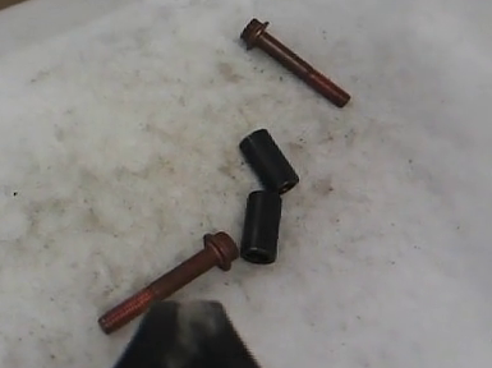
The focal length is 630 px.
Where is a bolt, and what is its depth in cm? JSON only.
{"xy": [168, 283], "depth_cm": 29.5}
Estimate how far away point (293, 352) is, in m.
0.30
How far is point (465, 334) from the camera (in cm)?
32.3
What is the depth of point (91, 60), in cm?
35.3
